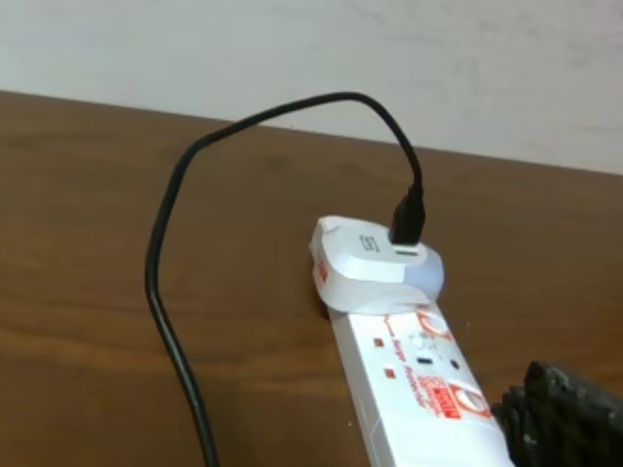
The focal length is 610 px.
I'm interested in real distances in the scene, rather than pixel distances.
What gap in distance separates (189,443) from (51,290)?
0.430ft

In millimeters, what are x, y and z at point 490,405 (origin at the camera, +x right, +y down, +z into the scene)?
(95, 93, 361)

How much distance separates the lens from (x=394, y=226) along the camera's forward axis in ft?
1.211

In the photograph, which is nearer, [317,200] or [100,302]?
[100,302]

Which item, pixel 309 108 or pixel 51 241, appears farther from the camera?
pixel 309 108

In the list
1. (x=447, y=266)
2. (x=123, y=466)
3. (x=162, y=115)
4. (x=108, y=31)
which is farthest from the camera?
(x=162, y=115)

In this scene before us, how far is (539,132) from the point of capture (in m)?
0.683

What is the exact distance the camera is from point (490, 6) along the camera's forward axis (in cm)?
59.8

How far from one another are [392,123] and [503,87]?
0.116m

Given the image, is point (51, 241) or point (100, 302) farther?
point (51, 241)

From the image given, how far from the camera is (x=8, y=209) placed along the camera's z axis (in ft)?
1.324

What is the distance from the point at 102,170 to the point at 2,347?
207mm

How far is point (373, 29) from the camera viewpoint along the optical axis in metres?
0.592

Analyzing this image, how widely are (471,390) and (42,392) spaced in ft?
0.712

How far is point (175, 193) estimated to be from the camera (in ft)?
1.519

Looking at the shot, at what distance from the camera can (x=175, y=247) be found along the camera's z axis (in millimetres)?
413

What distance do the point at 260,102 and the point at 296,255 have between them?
9.22 inches

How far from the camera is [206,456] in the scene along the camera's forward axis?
0.284 meters

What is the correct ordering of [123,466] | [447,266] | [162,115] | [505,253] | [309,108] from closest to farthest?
[123,466] → [447,266] → [505,253] → [162,115] → [309,108]

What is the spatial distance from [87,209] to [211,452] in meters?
0.217

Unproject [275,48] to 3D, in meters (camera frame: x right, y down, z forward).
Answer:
(-0.035, -0.179, 0.587)

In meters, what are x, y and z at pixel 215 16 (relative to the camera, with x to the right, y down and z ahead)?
(-0.090, -0.204, 0.559)

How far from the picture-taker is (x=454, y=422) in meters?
0.310
